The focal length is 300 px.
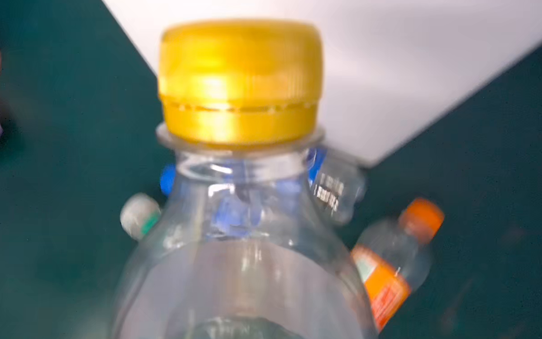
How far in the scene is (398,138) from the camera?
0.291 meters

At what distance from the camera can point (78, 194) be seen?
0.345 meters

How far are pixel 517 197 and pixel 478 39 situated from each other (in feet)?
0.878

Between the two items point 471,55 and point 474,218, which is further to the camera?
point 474,218

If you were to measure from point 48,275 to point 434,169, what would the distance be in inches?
17.78

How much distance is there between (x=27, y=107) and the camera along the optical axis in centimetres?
37.1

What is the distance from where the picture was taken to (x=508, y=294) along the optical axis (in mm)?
334

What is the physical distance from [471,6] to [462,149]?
0.262 m

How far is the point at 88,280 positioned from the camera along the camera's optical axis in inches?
12.66

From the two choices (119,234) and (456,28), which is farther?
(119,234)

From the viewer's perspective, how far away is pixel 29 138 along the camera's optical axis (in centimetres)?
36.1

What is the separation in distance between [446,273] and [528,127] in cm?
17.9

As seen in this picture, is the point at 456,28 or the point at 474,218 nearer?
the point at 456,28

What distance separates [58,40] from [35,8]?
7.5 centimetres

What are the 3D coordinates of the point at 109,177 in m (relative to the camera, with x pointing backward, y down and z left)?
(-0.351, 0.009, 0.202)

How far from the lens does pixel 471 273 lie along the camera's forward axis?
338 millimetres

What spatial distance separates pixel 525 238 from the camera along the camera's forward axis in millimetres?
347

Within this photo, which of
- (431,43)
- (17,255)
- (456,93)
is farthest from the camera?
(17,255)

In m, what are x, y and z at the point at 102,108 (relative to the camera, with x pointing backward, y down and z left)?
(-0.373, -0.076, 0.225)

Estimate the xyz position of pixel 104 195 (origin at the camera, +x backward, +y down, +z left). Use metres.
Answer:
(-0.345, 0.030, 0.205)

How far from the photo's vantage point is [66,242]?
13.01 inches

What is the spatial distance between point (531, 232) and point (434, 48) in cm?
27.6

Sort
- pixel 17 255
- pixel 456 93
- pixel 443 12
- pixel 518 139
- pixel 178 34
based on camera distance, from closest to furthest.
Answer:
pixel 178 34 → pixel 443 12 → pixel 456 93 → pixel 17 255 → pixel 518 139
